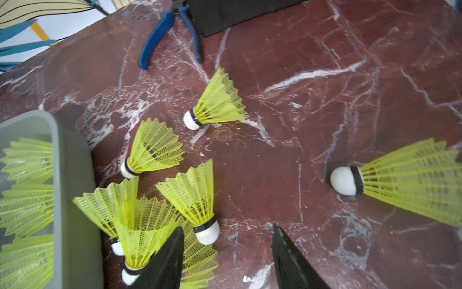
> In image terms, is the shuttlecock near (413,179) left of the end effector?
nope
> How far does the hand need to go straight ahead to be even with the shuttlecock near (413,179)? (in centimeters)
3.9
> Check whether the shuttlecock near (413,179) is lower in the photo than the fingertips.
nope
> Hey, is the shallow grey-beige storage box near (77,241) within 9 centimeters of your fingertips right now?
nope
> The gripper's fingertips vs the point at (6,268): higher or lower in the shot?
higher
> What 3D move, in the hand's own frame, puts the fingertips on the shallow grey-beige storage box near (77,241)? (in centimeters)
left by 15.9, down by 7.6, forward by 4.6
